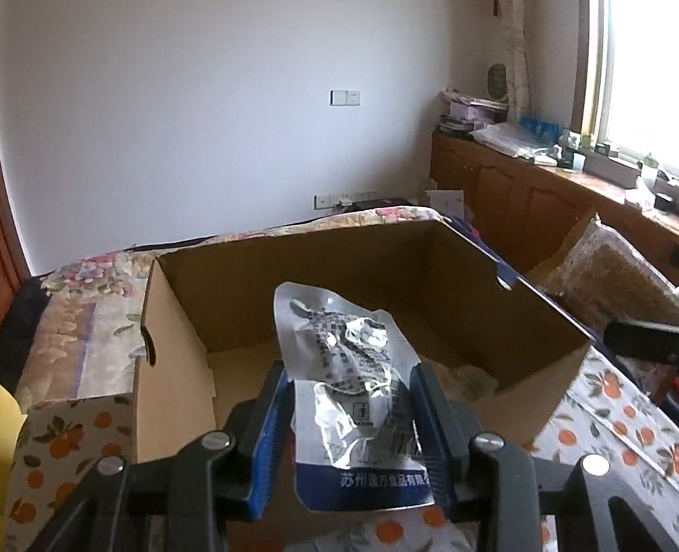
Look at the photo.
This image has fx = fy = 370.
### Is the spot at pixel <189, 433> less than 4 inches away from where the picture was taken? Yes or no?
No.

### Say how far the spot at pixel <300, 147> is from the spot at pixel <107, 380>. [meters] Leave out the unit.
1.584

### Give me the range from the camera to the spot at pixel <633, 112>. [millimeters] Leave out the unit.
1263

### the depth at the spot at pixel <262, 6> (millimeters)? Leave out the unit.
1422

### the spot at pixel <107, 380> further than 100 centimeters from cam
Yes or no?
No.

